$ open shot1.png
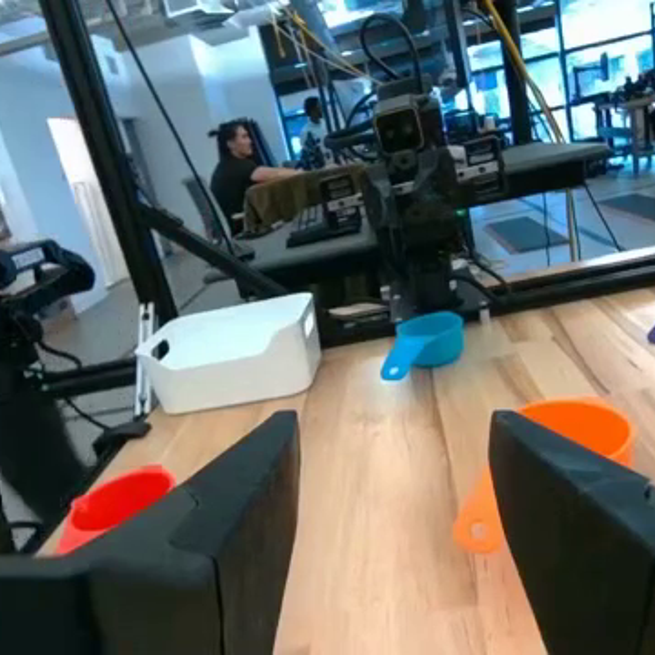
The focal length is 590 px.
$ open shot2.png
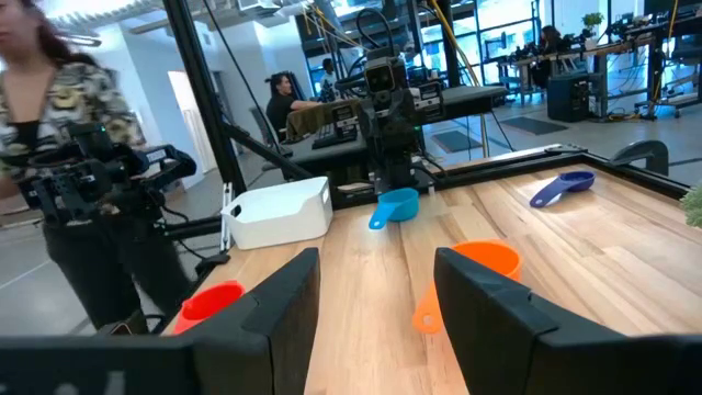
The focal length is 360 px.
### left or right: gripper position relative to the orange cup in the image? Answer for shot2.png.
left

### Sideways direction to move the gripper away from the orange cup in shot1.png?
left

